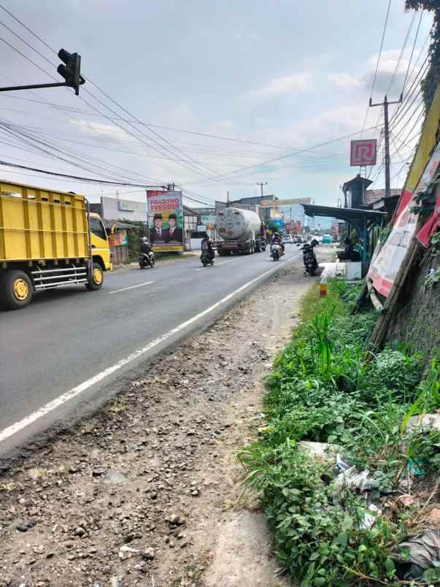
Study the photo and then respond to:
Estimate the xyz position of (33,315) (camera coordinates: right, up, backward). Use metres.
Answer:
(-4.02, -0.47, -8.91)

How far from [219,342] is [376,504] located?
4.75 m

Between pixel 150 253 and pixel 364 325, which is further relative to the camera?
pixel 150 253

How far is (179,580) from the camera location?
2.19 metres

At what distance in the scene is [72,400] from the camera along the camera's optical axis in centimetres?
440

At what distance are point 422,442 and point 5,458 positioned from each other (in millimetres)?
3107

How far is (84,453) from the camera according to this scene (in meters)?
3.50

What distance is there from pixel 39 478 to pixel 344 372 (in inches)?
115

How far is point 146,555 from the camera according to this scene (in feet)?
7.86

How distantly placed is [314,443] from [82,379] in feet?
10.0

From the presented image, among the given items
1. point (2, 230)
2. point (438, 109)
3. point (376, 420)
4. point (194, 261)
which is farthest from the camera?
point (194, 261)

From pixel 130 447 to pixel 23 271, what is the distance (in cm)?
795

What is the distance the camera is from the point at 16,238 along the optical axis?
9742 mm

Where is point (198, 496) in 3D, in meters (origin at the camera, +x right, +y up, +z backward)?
(-0.15, -1.44, -2.91)

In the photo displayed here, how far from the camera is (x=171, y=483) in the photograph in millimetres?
3088

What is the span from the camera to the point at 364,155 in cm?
3600

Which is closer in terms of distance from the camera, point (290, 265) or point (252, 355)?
point (252, 355)

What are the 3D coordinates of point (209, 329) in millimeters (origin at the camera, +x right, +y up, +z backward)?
(-208, -686, -7824)

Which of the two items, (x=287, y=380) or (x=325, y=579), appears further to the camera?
(x=287, y=380)

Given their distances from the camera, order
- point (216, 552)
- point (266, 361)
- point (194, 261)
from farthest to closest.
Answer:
point (194, 261) > point (266, 361) > point (216, 552)

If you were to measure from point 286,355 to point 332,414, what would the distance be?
1.85 meters

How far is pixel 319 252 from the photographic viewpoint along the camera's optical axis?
36.4m

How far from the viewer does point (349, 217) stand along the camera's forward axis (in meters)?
14.4
